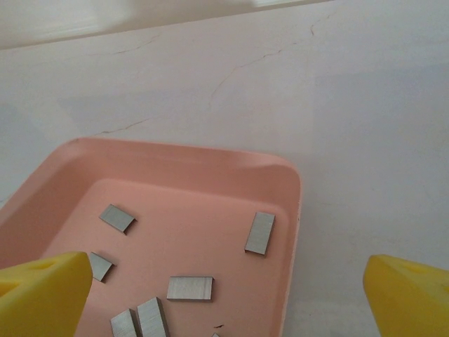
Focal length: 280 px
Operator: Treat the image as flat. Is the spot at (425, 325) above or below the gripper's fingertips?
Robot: Below.
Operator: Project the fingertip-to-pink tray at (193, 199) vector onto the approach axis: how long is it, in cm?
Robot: Approx. 10.0 cm.
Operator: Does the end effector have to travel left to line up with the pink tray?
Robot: Yes.
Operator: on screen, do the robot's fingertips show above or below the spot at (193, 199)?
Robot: Below.
